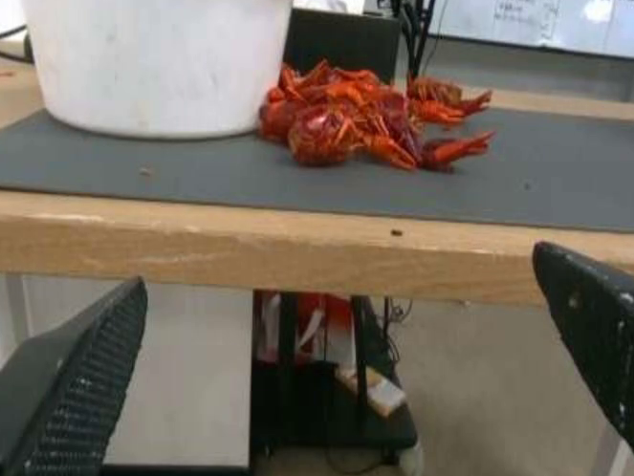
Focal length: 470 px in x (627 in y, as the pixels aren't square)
Input: How far is point column 182, row 75 beyond point column 297, row 224 as seen from the camera?
Output: 81 mm.
Input: How far is point column 193, row 434 beyond the bowl located at column 144, row 44 as seen from the camera?
Output: 768 mm.
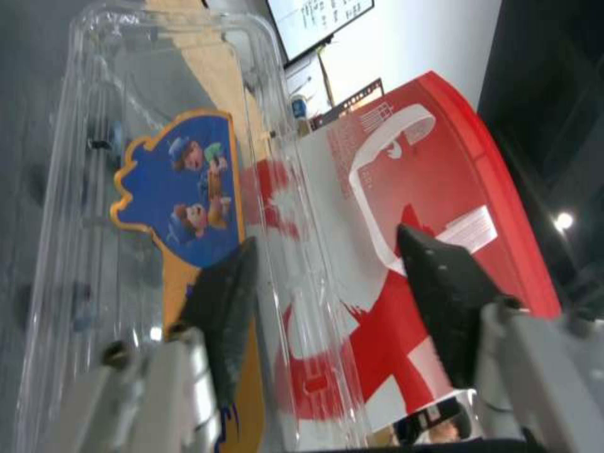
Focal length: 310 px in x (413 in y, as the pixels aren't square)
Input: How far is point column 296, row 27 beyond point column 456, row 124 as seen from the camera?
Output: 2425 mm.
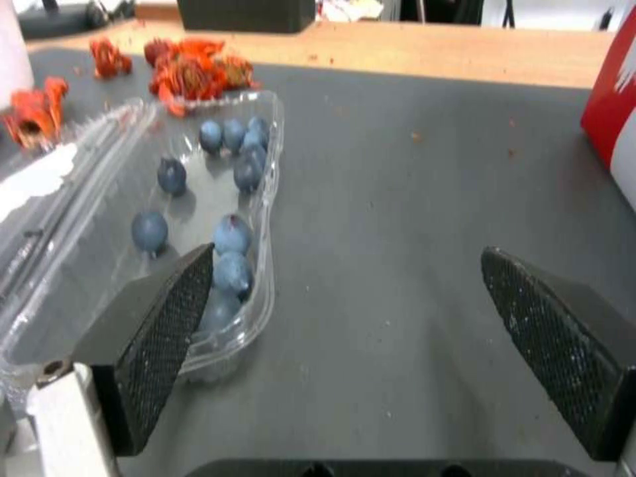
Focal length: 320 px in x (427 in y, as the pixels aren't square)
Input: How far is the takeout container located at column 192, row 218 beyond point column 59, row 269 as seen from the camera?
Output: 60 mm.
